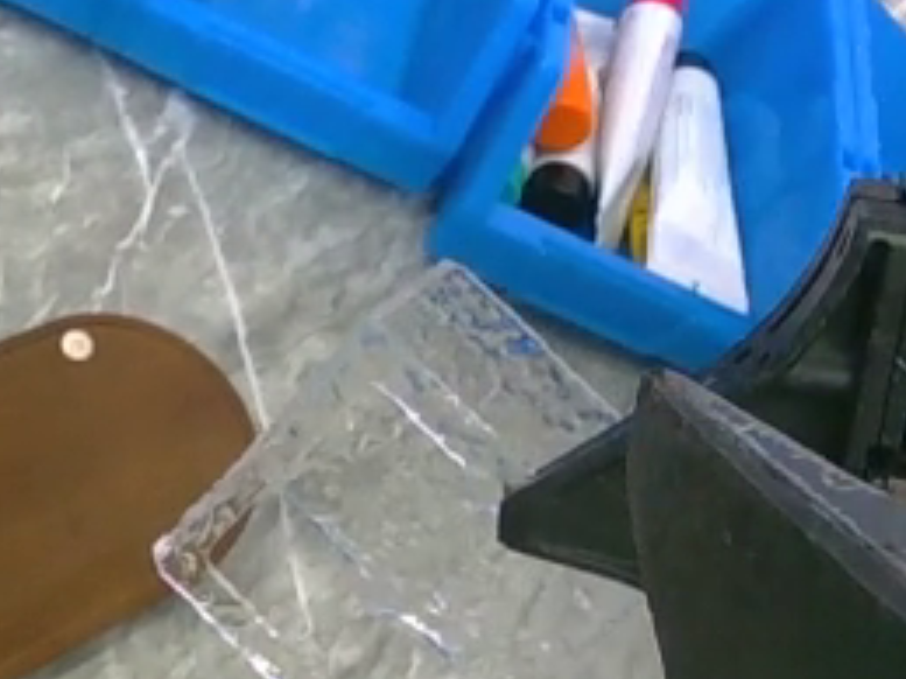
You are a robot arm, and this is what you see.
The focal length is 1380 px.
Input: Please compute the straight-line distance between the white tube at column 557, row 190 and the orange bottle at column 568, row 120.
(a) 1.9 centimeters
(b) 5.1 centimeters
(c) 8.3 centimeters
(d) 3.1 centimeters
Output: d
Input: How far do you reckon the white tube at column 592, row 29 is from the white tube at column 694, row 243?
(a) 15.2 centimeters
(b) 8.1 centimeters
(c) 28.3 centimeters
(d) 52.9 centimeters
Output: a
